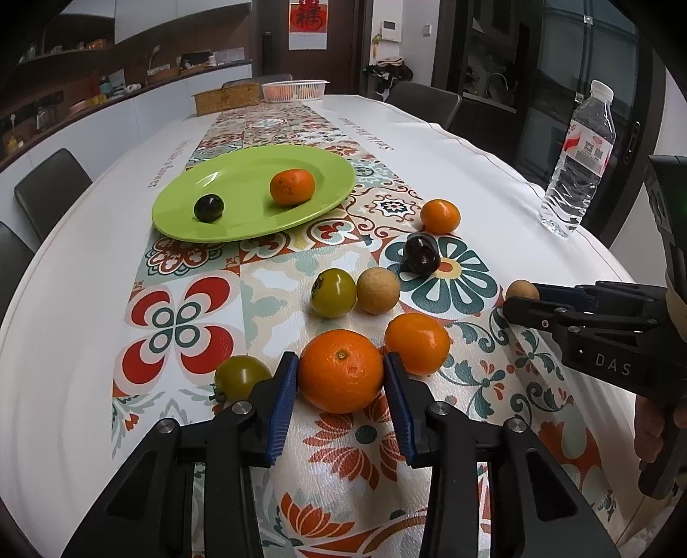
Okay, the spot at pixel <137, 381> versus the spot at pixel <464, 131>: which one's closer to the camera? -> The spot at pixel <137, 381>
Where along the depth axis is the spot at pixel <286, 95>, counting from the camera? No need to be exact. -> 0.74 m
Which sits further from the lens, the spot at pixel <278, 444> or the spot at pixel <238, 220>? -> The spot at pixel <238, 220>
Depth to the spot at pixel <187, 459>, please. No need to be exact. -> 0.06 m
